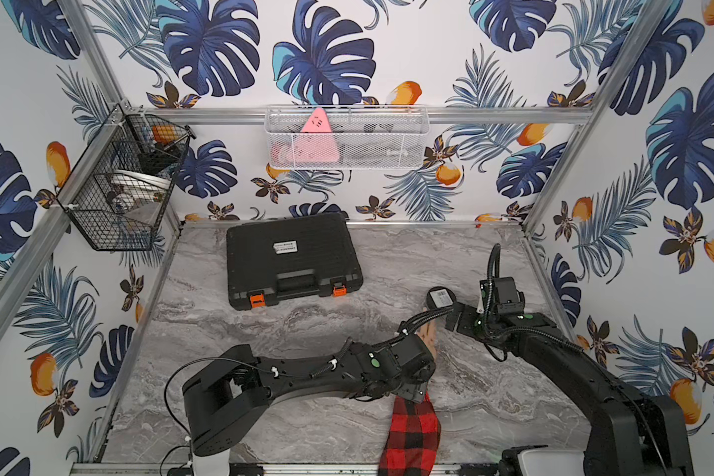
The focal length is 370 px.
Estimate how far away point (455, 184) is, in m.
1.164
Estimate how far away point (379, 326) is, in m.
1.002
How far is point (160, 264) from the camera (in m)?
1.189
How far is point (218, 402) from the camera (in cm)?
48.4
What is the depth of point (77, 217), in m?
0.735
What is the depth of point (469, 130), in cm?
99.7
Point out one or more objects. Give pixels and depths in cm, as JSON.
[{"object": "pink triangle item", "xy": [317, 139], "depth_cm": 93.9}, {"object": "black wire basket", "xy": [115, 198], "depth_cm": 85.1}, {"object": "black plastic tool case", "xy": [269, 262], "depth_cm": 108.2}]
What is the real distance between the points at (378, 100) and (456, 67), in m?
0.194
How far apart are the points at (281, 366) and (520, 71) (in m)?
0.880
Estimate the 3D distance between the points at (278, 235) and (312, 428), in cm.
54.7
